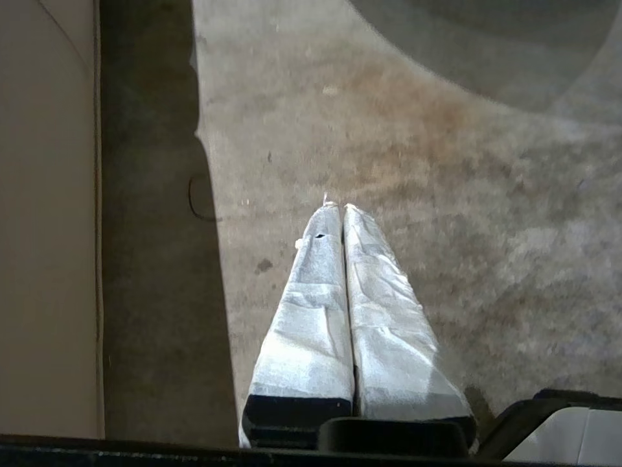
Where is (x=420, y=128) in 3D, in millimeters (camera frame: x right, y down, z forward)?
(193, -185, 744)

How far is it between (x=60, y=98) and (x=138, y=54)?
37.6 cm

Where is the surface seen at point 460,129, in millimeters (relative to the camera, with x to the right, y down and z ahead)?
(262, -182, 743)

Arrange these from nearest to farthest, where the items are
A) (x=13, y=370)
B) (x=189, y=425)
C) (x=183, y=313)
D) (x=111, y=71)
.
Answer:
(x=13, y=370), (x=189, y=425), (x=183, y=313), (x=111, y=71)

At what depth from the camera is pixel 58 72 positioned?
47.4 cm

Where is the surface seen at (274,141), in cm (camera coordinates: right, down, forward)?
(-6.5, -16.0, 73.8)

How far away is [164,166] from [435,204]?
1.533 ft

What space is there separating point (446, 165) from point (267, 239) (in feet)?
1.081

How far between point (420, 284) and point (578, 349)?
252 millimetres

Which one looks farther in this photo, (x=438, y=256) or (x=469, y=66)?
(x=469, y=66)

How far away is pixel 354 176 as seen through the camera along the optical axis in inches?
28.26

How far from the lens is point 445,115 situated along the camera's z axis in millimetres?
751

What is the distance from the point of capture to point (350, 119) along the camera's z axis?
750 millimetres

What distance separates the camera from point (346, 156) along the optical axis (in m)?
0.729

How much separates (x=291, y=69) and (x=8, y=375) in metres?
0.657

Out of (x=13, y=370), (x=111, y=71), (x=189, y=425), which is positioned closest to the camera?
(x=13, y=370)

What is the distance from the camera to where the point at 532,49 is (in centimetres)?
79.1

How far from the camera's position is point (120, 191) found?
0.708 metres

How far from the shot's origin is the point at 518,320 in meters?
0.645

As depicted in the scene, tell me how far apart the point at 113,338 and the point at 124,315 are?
38 mm

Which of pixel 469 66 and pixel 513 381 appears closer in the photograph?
pixel 513 381

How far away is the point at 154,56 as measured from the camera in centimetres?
79.2

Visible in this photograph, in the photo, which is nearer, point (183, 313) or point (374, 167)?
point (183, 313)
